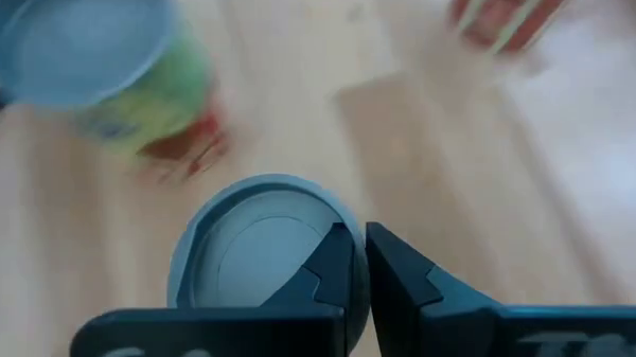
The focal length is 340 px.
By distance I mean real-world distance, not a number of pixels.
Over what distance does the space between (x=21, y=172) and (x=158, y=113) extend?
0.121 m

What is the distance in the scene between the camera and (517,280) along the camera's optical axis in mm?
169

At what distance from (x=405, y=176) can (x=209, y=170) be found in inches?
4.18

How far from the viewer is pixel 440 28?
21.4cm

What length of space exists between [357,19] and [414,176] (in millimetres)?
107

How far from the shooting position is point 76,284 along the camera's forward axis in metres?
0.170

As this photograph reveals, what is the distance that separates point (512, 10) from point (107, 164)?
230 mm

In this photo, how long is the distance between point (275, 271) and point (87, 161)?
14.4 cm

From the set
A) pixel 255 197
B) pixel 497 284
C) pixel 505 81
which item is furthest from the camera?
pixel 505 81

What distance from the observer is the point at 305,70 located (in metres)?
0.205

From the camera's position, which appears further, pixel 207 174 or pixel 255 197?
pixel 207 174

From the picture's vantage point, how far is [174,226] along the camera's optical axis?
7.02 inches

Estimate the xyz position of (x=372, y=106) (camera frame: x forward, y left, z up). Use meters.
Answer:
(0.198, -0.032, 0.042)

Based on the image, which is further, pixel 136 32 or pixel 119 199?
pixel 119 199

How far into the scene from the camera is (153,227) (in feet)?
0.585

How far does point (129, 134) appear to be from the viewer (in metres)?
0.126

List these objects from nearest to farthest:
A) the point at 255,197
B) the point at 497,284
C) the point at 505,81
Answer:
1. the point at 255,197
2. the point at 497,284
3. the point at 505,81

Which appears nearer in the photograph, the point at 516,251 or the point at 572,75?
the point at 516,251

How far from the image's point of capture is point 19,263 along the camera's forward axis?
17.3cm

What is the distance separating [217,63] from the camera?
0.677 ft

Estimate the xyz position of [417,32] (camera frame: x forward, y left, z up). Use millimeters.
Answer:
(213, -62, 91)

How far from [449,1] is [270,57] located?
0.122 m

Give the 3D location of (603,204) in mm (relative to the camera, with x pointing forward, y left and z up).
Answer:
(180, -154, -14)
